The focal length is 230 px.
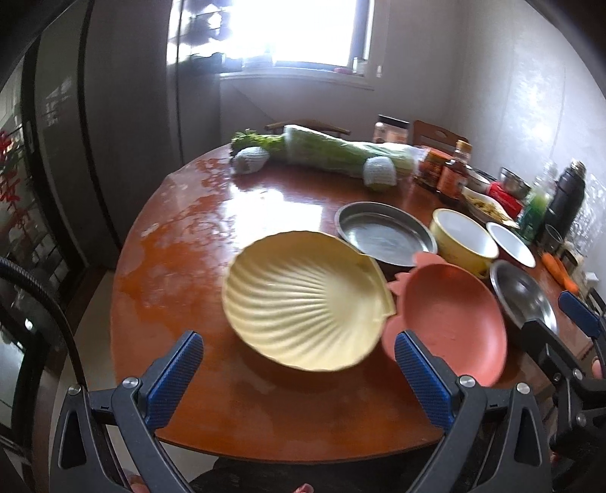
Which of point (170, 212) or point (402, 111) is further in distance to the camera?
point (402, 111)

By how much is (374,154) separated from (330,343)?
379mm

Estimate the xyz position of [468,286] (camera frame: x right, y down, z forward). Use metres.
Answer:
(0.197, 0.024, 0.222)

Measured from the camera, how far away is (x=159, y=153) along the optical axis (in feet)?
2.280

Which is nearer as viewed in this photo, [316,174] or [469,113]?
[316,174]

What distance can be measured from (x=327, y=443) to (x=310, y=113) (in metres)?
1.486

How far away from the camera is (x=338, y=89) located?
1086 mm

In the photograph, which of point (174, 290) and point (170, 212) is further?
point (170, 212)

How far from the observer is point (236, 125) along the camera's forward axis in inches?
47.03

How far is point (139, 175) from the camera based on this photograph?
74.4cm

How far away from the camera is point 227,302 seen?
0.172m

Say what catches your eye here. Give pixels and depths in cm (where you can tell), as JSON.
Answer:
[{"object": "flat steel pan", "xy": [386, 233], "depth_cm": 31.4}, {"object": "yellow shell-shaped plate", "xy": [306, 299], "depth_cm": 20.9}, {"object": "pink plate", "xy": [451, 314], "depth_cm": 21.0}, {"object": "steel bowl", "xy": [523, 296]}, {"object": "white-lined red bowl", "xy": [509, 242]}, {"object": "yellow bowl", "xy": [464, 235], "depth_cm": 30.0}]

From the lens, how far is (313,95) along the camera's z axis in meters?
1.111

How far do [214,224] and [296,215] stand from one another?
11.5 centimetres

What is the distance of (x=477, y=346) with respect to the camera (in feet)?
0.588

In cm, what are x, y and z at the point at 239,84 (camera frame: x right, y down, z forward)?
(-35.9, -105.9, 102.1)

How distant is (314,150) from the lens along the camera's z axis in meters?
0.422

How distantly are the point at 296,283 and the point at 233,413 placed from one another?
13.0 cm
